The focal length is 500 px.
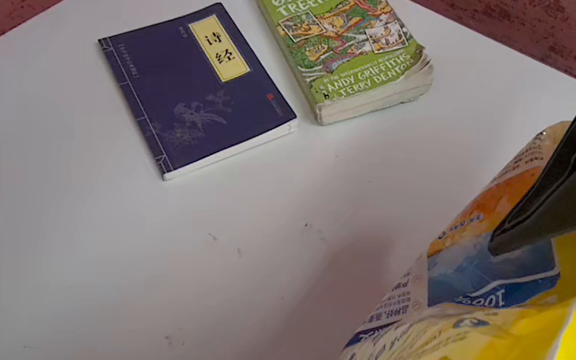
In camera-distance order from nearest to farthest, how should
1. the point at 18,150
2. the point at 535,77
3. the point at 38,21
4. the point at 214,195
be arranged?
the point at 214,195, the point at 18,150, the point at 535,77, the point at 38,21

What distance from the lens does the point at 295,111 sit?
53.1 cm

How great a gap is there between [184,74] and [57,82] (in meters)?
0.12

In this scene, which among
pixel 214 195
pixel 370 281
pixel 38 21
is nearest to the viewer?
pixel 370 281

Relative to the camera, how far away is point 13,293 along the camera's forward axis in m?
0.43

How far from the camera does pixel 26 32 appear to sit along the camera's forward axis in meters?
0.60

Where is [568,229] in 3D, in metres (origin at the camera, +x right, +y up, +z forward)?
(0.110, -0.018, 0.174)

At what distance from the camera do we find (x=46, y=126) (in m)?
0.53

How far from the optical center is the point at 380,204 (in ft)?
1.51

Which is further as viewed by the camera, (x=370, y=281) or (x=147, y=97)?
(x=147, y=97)

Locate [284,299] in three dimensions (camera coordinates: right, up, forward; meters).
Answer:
(0.002, -0.090, 0.413)

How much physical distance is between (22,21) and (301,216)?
0.39m

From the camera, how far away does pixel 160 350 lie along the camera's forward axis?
0.40m

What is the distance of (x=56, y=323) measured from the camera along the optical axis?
1.371ft

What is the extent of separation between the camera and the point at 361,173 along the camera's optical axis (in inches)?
18.96

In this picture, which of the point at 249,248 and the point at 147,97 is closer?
the point at 249,248

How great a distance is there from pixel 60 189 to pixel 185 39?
0.19 m

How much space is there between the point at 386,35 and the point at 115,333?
369 millimetres

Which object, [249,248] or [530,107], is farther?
[530,107]

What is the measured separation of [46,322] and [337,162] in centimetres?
25.5

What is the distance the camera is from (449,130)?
508mm

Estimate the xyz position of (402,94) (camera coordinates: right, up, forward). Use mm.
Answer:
(123, 85, 519)

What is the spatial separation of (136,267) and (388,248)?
0.662 feet
